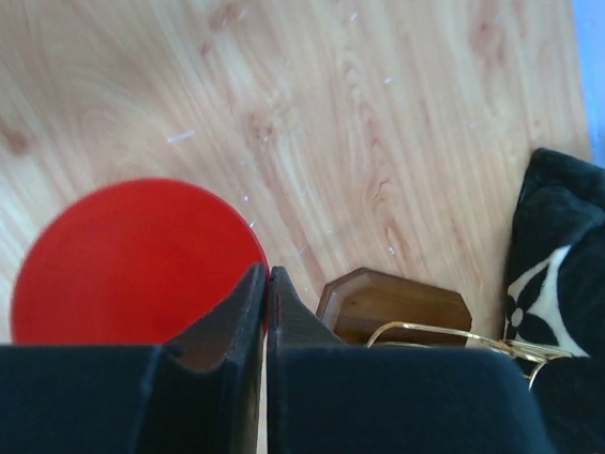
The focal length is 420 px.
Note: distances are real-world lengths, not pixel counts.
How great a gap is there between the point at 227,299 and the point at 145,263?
0.077 m

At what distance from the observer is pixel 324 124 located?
1.197 feet

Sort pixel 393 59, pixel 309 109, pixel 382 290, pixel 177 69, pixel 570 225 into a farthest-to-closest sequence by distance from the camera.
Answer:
pixel 570 225 > pixel 382 290 > pixel 393 59 > pixel 309 109 > pixel 177 69

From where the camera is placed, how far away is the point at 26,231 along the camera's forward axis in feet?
0.877

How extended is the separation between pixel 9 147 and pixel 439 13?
0.387 metres

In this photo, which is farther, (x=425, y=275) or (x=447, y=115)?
(x=425, y=275)

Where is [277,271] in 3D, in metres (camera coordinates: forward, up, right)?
(0.136, -0.014, -0.008)

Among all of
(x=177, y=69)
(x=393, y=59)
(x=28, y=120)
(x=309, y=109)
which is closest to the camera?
(x=28, y=120)

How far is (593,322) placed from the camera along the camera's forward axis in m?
0.414

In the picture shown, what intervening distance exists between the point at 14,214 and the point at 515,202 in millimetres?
516

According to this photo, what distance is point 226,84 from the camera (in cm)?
31.5

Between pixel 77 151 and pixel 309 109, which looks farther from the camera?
pixel 309 109

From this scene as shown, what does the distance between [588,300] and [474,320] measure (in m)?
0.128

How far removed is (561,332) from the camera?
43.2 cm

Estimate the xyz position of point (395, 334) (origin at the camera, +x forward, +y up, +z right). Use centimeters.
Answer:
(43.5, -11.1, 9.6)

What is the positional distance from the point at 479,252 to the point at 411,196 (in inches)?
5.28

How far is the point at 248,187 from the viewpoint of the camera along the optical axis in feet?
1.117

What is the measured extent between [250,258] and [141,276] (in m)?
0.046

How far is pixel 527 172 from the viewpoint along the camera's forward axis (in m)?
0.512

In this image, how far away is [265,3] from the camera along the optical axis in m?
0.319

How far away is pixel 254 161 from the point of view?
33.8cm

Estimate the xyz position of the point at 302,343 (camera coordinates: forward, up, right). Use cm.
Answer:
(8.1, -2.2, 0.0)

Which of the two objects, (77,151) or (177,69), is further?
(177,69)
